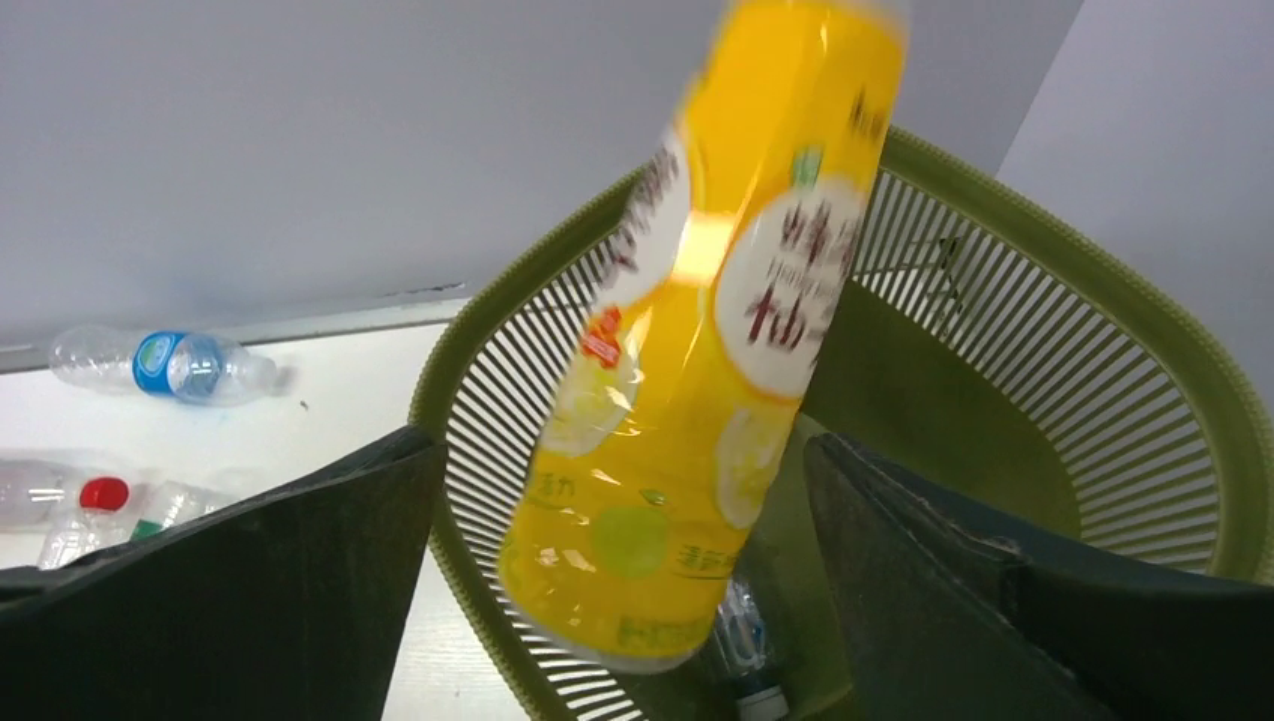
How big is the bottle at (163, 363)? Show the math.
Actual size: about 22.3 cm
Edges: (52, 348), (276, 379)
Apparent size = sqrt((276 - 52)^2 + (379 - 348)^2) = 226 px
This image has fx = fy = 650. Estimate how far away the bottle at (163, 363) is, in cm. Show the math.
Distance from the camera = focal length * actual size / apparent size = 650 * 22.3 / 226 = 64.1 cm
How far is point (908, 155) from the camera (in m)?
0.268
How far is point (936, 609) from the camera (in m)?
0.086
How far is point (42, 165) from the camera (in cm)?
48.1
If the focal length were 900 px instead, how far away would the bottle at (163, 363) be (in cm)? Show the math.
Distance from the camera = focal length * actual size / apparent size = 900 * 22.3 / 226 = 88.8 cm
